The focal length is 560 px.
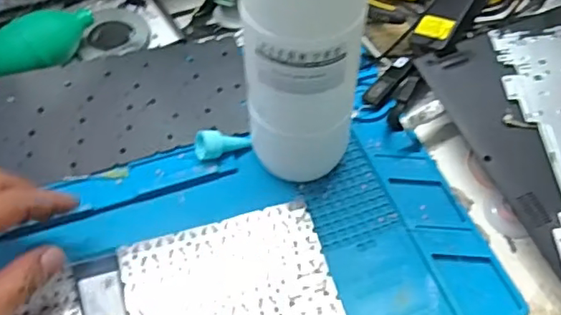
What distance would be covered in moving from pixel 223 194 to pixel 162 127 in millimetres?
77

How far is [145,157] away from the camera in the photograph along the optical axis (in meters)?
0.455

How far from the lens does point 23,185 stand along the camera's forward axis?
37.3 centimetres

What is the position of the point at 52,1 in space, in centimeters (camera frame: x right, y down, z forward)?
(-22.0, -15.3, 55.9)

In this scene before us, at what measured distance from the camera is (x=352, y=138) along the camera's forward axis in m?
0.473

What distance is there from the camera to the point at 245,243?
41.5 cm

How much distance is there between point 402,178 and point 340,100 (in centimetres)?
10.7

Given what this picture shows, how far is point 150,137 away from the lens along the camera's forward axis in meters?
0.462

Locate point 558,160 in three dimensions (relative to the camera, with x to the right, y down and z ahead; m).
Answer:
(0.213, 0.002, 0.415)

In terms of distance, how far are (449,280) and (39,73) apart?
0.364m

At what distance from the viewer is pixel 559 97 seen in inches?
17.61

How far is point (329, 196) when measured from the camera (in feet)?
1.452

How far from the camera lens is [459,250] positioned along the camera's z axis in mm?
406

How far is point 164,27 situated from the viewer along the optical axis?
1.798 feet

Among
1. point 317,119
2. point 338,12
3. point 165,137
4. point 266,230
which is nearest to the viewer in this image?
point 338,12

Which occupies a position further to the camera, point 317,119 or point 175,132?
point 175,132

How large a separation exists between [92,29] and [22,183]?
0.196m

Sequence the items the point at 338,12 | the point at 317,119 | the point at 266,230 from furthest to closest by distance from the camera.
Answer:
the point at 266,230
the point at 317,119
the point at 338,12

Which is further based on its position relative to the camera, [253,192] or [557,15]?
[557,15]

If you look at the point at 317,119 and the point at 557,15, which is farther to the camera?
the point at 557,15

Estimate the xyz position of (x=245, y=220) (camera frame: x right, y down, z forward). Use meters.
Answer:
(-0.025, 0.046, 0.426)

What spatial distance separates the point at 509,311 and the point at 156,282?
244 mm

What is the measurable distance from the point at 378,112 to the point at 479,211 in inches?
4.71
